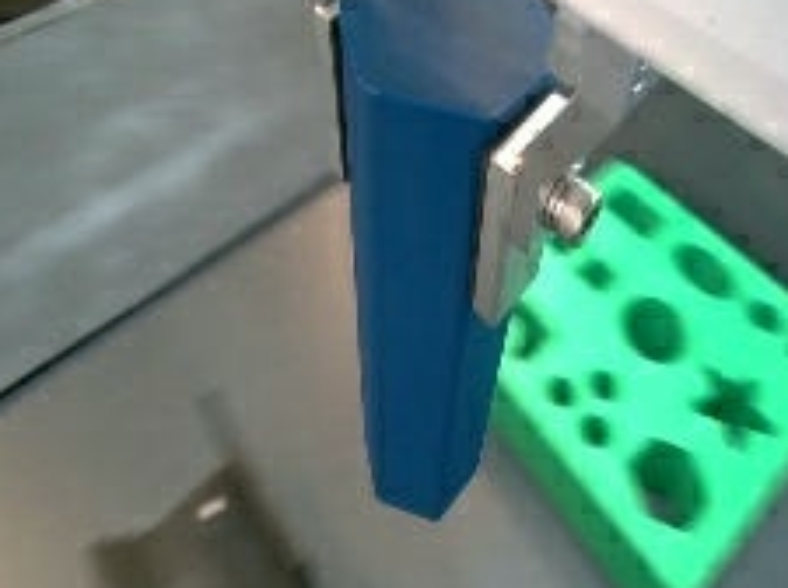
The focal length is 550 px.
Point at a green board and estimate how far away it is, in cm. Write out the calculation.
Position in the image: (656, 386)
Edges: (558, 505), (748, 262)
Apparent span = √((748 − 558)² + (505 − 262)²) = 308 px
Actual span ≈ 23.2 cm
Distance from the camera = focal length × actual span ÷ apparent span = 550 × 23.2 ÷ 308 = 41.4 cm
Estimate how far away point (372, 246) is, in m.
0.135
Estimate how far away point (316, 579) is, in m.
0.385
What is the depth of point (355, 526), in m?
0.403
